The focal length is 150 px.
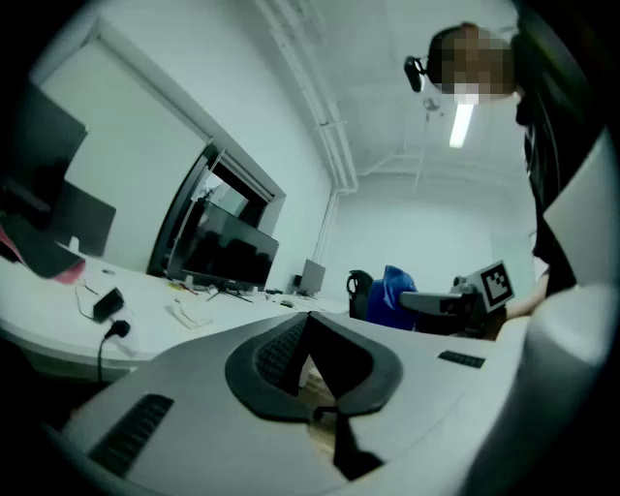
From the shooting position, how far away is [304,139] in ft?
5.47

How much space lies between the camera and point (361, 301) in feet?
2.74

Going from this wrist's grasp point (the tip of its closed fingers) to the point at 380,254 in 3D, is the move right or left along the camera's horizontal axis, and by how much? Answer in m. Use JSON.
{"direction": "right", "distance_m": 1.155}

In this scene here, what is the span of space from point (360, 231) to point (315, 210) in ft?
3.01

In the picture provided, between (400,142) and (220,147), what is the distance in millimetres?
2781

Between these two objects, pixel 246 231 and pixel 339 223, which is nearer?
pixel 246 231

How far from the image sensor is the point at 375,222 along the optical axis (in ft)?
7.95

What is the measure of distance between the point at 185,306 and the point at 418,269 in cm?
261.9

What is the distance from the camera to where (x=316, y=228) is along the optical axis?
7.487 feet

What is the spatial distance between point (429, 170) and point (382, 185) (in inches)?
37.79

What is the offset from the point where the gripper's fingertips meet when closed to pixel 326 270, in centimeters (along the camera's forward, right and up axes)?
(238.1, 31.0, -43.1)

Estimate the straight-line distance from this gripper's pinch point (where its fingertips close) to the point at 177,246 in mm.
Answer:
885

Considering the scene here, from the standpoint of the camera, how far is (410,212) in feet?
7.28

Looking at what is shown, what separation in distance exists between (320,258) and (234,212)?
1.47 m

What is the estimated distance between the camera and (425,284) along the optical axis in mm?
1803

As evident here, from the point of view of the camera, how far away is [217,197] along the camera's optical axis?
49.07 inches

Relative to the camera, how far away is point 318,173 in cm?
210.3

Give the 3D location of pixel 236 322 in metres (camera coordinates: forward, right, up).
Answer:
(0.533, -0.301, -0.333)

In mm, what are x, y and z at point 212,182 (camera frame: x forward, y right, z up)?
(1178, -906, 571)

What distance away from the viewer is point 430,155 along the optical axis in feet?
6.55

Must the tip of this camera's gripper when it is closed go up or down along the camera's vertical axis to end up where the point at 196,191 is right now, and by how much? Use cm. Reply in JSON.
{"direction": "up", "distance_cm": 45.5}

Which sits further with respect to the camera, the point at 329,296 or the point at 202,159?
the point at 329,296

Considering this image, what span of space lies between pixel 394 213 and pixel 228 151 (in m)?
2.56

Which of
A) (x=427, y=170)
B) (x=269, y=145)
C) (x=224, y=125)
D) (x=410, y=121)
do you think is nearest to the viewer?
(x=224, y=125)

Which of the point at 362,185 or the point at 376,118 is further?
the point at 362,185

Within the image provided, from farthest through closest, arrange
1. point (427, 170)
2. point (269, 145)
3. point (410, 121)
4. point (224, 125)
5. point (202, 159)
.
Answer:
point (427, 170), point (410, 121), point (269, 145), point (202, 159), point (224, 125)

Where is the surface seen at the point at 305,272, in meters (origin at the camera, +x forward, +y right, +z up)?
(1.675, -0.035, -0.347)
